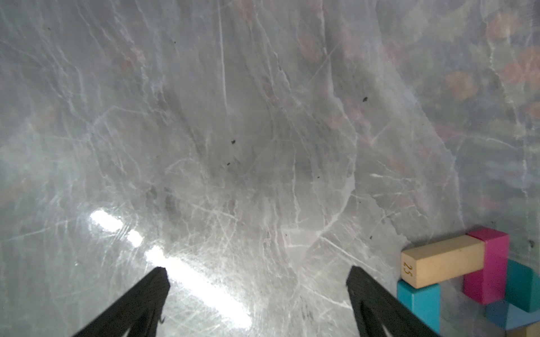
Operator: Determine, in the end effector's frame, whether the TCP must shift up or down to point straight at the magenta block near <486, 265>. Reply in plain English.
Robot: For pointing at the magenta block near <486, 265>, the required vertical shift in gripper coordinates is down.
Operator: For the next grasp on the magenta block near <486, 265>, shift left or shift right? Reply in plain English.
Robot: The magenta block near <486, 265> lies to the gripper's right.
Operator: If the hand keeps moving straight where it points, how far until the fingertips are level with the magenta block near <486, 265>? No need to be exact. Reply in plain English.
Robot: The along-axis distance from the fingertips to the magenta block near <486, 265> works out to 5 centimeters.
